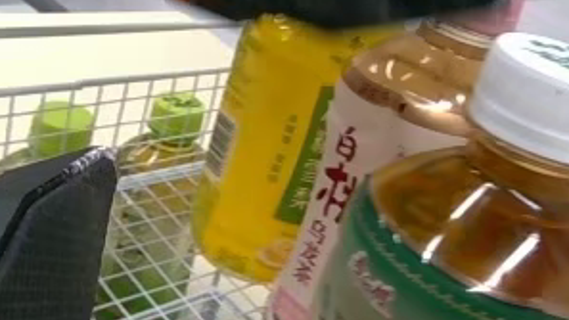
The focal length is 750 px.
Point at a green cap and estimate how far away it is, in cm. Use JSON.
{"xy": [64, 127], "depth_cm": 36.5}
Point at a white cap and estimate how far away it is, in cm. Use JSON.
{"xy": [552, 98], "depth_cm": 12.8}
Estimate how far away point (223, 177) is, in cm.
29.2
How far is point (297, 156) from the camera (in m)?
0.274
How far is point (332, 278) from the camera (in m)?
0.160
